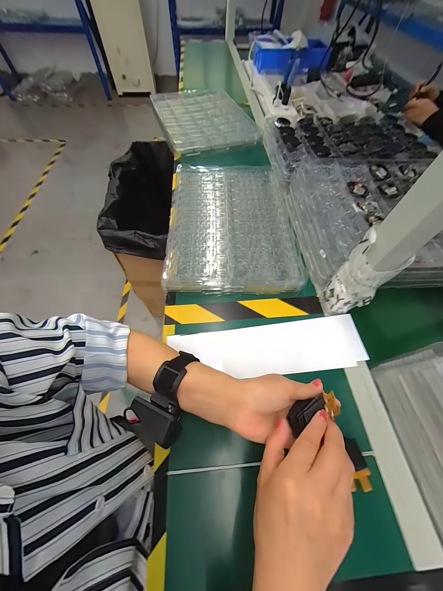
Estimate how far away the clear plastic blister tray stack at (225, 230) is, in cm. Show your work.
Edge pixels: (161, 274), (307, 274)
Actual size: about 32.9 cm
Size in the image = 307 - 161 = 146 px
Focal length: about 210 px
Distance = focal length * actual size / size in the image = 210 * 32.9 / 146 = 47.3 cm
